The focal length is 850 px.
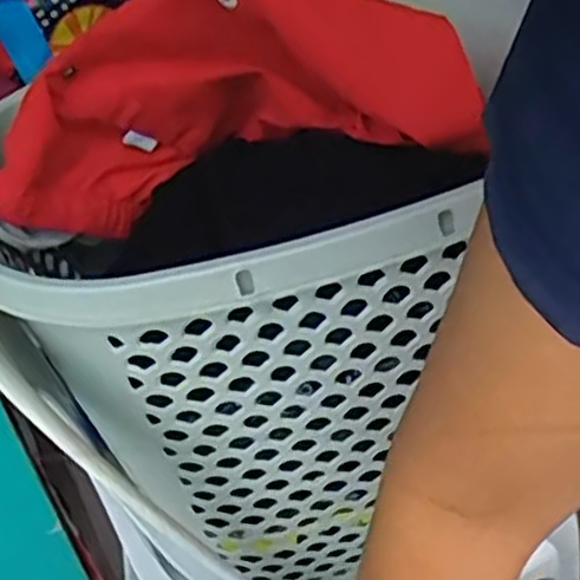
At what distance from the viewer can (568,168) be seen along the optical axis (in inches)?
9.38

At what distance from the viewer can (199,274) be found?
45.8cm

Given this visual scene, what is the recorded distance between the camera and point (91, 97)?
0.569 metres

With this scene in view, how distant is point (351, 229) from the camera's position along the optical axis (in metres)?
0.464

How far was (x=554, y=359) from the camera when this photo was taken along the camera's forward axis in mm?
273

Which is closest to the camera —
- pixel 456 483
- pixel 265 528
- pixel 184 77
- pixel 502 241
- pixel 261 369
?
pixel 502 241

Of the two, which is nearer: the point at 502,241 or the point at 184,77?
the point at 502,241

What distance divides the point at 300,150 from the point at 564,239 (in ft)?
1.422

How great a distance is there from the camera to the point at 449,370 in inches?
12.69

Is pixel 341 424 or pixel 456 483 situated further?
pixel 341 424

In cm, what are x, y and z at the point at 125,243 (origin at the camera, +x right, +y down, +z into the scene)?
(-12.0, -3.4, 62.7)

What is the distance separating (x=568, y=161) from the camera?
238 millimetres

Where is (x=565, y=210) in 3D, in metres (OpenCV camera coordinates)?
(0.080, -0.023, 0.246)

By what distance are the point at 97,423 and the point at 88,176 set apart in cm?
17.0

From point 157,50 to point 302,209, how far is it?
172 millimetres

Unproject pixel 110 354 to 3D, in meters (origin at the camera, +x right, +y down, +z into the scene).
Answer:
(-0.107, 0.039, 0.507)

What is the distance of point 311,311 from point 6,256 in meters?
0.231

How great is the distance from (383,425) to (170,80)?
27.6 cm

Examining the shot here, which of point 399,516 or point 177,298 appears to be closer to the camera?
point 399,516

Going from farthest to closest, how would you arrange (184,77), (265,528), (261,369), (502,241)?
1. (265,528)
2. (184,77)
3. (261,369)
4. (502,241)

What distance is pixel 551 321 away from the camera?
0.869ft

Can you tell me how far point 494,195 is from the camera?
272 mm

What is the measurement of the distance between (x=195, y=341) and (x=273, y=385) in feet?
0.214
